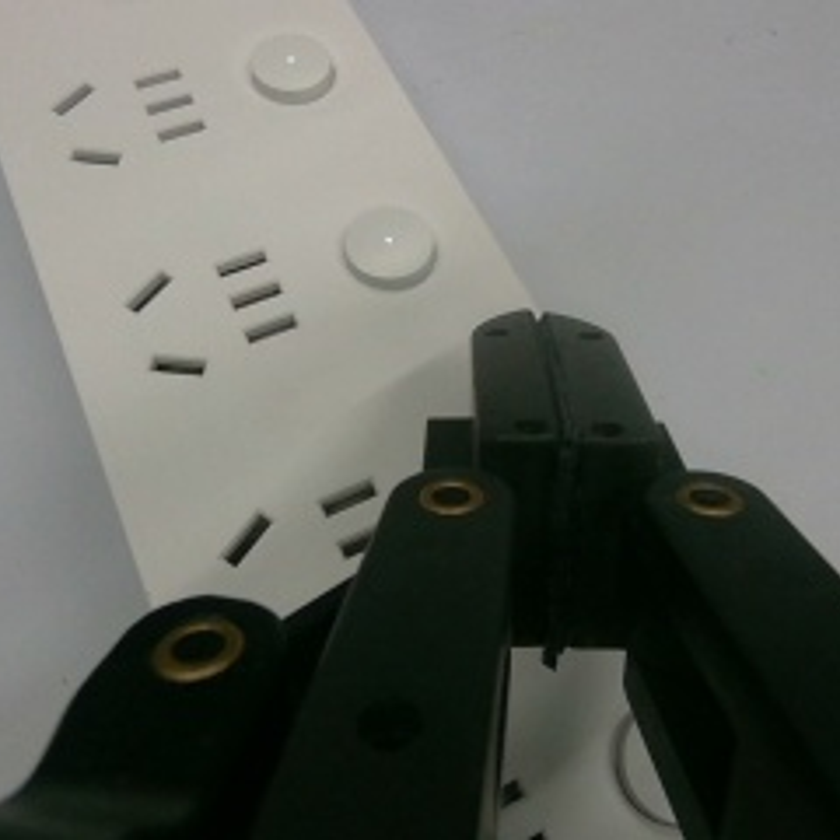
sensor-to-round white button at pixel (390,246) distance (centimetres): 12.0
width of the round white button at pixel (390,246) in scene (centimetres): 1.4
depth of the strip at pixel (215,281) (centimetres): 11.6
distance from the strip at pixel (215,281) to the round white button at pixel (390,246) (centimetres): 2.7
